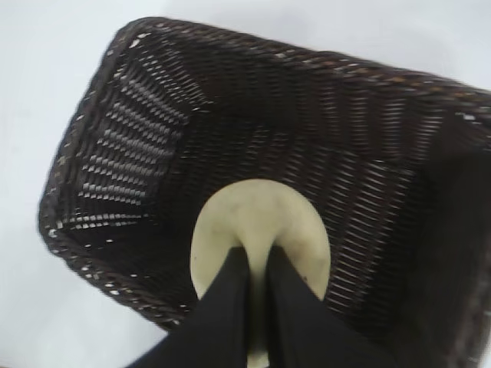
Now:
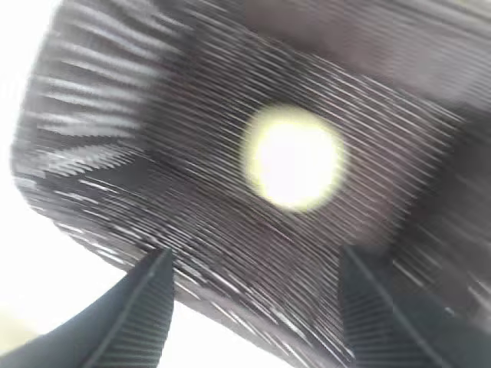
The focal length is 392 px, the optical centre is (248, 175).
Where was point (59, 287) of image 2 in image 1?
[41, 314]
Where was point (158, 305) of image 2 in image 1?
on the gripper
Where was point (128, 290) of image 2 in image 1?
on the gripper
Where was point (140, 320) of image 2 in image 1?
on the gripper
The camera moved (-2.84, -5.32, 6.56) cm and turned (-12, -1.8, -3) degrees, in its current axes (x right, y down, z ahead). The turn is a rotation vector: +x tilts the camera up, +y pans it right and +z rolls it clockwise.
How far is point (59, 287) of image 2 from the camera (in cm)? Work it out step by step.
Same point in image 1: (41, 314)
Lens distortion: small
Without the rotation = (41, 314) rotated by (12, 1.8, 3) degrees = (61, 216)
Shift in y = 216 - 287 = -71 px
Pixels from centre = 216 - 175 = 41 px
Depth = (focal length * move down - pixels from centre * move ahead) / shift = (392 * (-5.32) - 41 * 6.56) / (-71) = (-2085.44 - 268.96) / (-71) = -2354.4 / (-71) = 33.2 cm
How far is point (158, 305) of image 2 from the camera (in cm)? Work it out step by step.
Same point in image 1: it moves with the camera, so can't triangulate
Depth by eye: about 10.5 cm
